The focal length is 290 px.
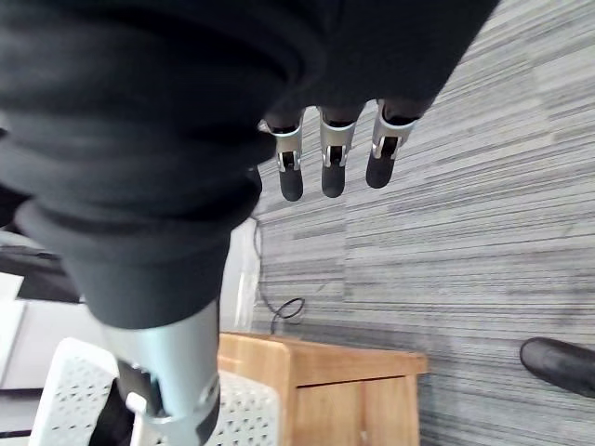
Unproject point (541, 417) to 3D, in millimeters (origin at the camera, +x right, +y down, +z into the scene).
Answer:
(393, 275, 441)

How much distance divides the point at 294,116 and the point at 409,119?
0.166 feet

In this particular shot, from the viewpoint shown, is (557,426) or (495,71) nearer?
(557,426)

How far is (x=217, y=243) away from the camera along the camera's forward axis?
0.062 m

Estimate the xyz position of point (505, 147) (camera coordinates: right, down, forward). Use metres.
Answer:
(0.435, -0.177, 0.577)

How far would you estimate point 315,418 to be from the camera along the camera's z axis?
0.279 metres

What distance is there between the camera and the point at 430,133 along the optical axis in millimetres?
688

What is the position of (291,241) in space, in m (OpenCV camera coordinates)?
(0.024, 0.012, 0.891)

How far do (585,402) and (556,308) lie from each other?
0.138 meters

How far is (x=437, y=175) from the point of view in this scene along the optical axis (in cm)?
64.8

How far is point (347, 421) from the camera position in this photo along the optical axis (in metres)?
0.321

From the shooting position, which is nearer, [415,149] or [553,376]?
[553,376]

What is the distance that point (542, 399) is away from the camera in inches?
17.57

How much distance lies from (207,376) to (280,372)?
20.7 centimetres

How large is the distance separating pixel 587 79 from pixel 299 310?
2.477 feet

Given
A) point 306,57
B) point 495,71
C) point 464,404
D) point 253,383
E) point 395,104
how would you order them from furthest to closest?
point 495,71 → point 464,404 → point 253,383 → point 395,104 → point 306,57

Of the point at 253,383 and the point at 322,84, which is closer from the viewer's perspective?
the point at 322,84

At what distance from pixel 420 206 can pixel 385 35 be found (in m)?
0.656

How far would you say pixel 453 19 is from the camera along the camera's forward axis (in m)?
0.061

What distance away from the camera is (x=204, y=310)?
69mm

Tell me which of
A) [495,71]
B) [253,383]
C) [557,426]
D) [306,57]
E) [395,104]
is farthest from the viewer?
[495,71]

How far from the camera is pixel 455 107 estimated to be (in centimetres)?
66.7
